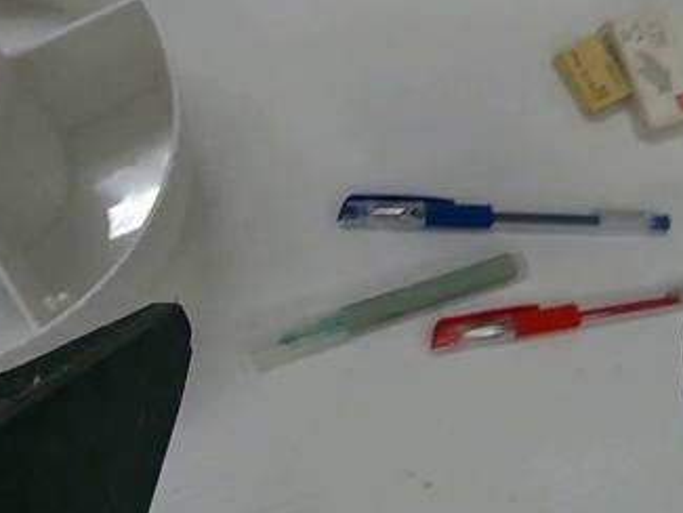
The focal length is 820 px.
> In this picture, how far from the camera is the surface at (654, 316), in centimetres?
Approximately 34.8 centimetres.
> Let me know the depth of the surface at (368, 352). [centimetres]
That's 33.3 centimetres.
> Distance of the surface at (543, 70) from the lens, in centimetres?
Estimated at 36.5 centimetres.
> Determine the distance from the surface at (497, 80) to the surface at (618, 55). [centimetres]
Looks like 5.7 centimetres.
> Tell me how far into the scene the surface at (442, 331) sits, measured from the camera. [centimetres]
Maybe 33.2 centimetres.
